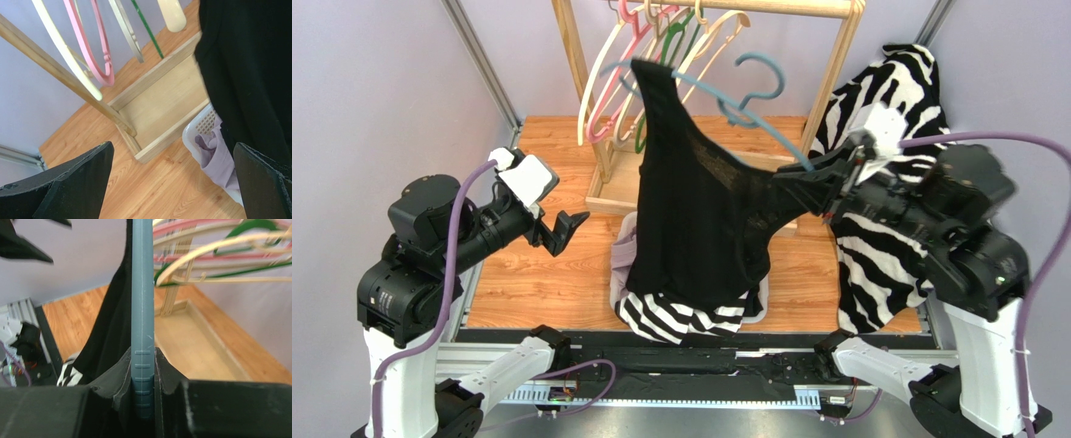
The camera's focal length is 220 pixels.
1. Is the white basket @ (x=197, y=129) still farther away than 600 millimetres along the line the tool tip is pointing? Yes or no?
no
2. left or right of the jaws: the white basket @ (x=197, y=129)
right
